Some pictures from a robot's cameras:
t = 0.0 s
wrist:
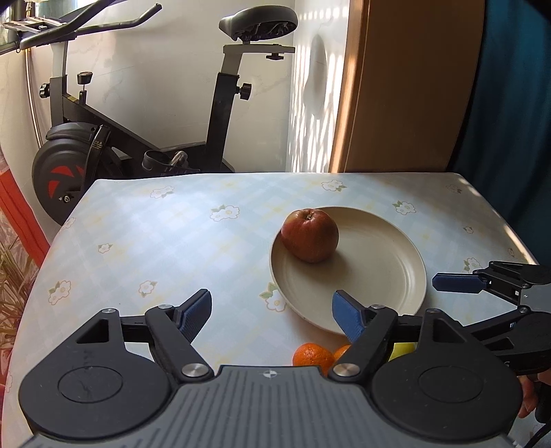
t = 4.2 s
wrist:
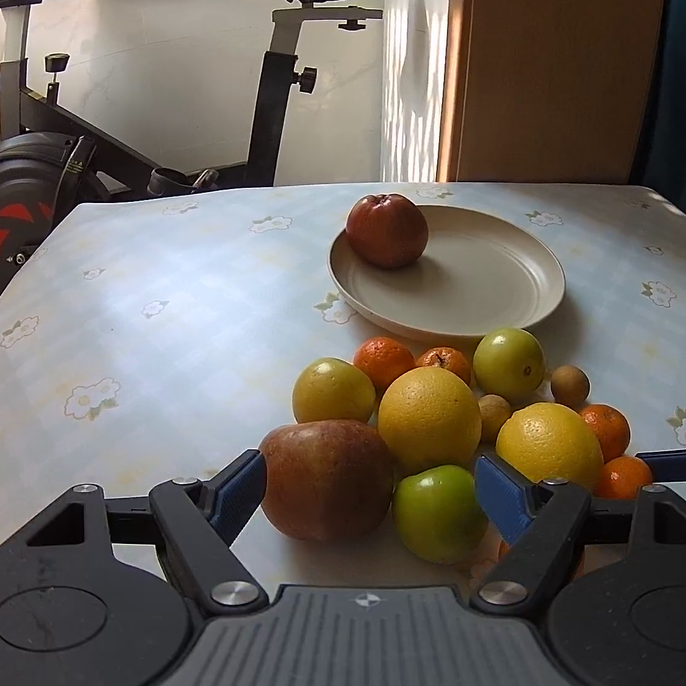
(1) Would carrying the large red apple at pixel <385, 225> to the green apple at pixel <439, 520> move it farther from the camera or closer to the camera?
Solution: Closer
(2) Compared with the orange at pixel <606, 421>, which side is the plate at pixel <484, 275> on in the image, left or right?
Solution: Left
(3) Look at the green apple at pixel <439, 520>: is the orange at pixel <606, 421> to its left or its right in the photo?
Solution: Right
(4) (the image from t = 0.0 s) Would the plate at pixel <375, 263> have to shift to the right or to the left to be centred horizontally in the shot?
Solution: Left
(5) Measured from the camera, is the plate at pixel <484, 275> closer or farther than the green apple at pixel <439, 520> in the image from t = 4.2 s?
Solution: Farther
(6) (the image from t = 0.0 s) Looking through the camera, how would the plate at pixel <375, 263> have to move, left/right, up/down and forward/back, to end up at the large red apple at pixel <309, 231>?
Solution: 0.094 m left / 0.042 m up / 0.029 m back
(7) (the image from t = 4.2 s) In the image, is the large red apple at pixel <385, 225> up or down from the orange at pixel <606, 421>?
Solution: Up
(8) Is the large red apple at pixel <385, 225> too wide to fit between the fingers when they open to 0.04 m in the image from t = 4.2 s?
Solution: Yes
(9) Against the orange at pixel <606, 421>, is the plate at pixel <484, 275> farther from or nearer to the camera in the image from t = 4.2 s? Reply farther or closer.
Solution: Farther
